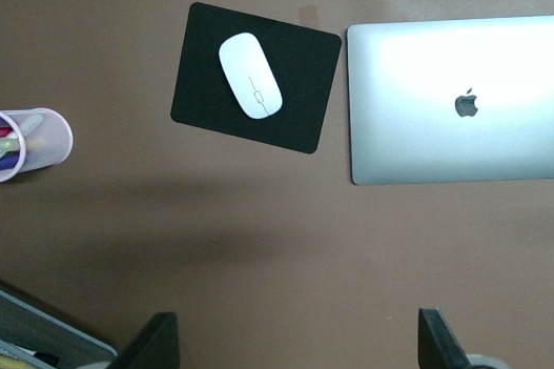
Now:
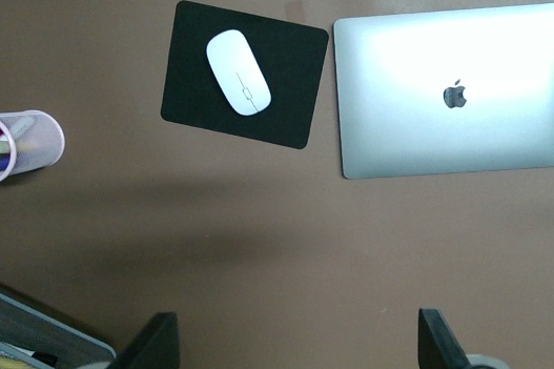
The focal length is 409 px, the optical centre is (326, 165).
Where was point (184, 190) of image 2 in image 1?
[192, 192]
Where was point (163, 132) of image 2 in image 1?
[172, 134]
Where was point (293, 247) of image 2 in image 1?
[300, 252]
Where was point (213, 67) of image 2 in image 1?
[226, 70]
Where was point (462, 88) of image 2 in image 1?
[473, 97]
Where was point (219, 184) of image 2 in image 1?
[227, 187]
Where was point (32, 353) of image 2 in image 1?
[33, 353]
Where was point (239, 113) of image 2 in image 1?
[250, 116]
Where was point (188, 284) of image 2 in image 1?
[193, 286]
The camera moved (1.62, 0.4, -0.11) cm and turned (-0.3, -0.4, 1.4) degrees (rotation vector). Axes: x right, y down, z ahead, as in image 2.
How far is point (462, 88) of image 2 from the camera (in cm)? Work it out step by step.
Same point in image 1: (473, 97)
Lens distortion: small
With the camera's turn undone = (473, 97) rotated by (0.3, 0.4, -1.4) degrees = (475, 91)
Parallax in x = 475 − 462 = 13 px
Pixels from centre = 475 − 326 = 149 px
Depth = (focal length × move right − pixels from centre × move ahead) / parallax = (409 × 1.62 − 149 × (-0.11)) / 13 = (662.58 − (-16.39)) / 13 = 678.97 / 13 = 52.2 cm
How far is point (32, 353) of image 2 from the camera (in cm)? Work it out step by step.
Same point in image 1: (33, 353)
Lens distortion: small
With the camera's turn undone = (33, 353) rotated by (0.3, 0.4, -1.4) degrees = (43, 357)
Parallax in x = 43 − 32 = 11 px
Pixels from centre = 43 − 326 = -283 px
Depth = (focal length × move right − pixels from centre × move ahead) / parallax = (409 × 1.62 − (-283) × (-0.11)) / 11 = (662.58 − 31.13) / 11 = 631.45 / 11 = 57.4 cm
